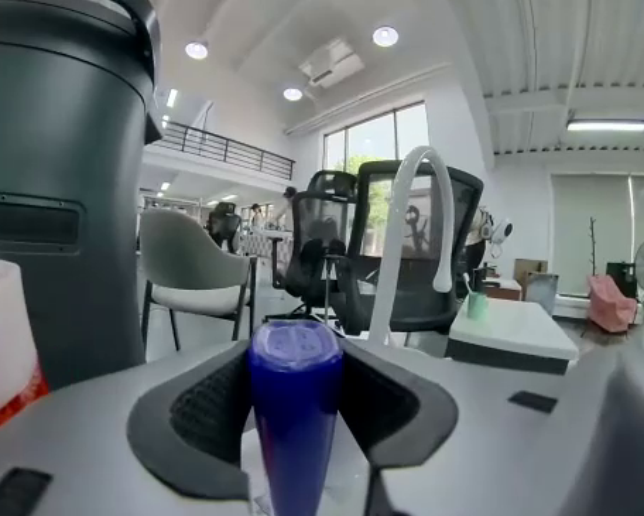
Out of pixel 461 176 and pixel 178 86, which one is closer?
pixel 461 176

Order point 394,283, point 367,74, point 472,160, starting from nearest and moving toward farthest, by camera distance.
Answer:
1. point 394,283
2. point 472,160
3. point 367,74

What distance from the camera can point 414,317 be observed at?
2.531 feet

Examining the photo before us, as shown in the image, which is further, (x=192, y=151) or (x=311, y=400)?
(x=192, y=151)

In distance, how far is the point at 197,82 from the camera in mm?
3576

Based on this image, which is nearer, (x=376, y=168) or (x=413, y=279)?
(x=376, y=168)

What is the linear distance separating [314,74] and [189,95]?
10.103ft

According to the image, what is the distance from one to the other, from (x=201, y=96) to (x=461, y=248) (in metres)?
6.02

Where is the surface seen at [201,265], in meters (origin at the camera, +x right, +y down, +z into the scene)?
(-0.391, 0.029, 0.629)

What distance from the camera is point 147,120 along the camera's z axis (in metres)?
0.24

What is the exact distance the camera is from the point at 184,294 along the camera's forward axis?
736 mm

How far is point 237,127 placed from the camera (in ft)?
15.79

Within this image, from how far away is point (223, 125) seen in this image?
4.56 meters

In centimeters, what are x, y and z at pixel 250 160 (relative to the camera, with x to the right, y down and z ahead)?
(-197.3, -275.1, 539.2)

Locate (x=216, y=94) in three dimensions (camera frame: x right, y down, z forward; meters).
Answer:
(-2.550, -4.126, 4.034)

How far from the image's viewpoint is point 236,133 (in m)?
4.86

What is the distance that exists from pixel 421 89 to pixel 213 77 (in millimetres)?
4931

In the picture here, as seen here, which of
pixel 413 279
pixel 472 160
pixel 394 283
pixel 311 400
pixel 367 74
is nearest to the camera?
pixel 311 400

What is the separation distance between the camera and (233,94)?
169.34 inches

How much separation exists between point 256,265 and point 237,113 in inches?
226.13

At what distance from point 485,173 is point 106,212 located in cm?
467.5

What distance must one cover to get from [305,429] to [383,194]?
0.67 meters

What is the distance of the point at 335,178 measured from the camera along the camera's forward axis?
118.2 centimetres
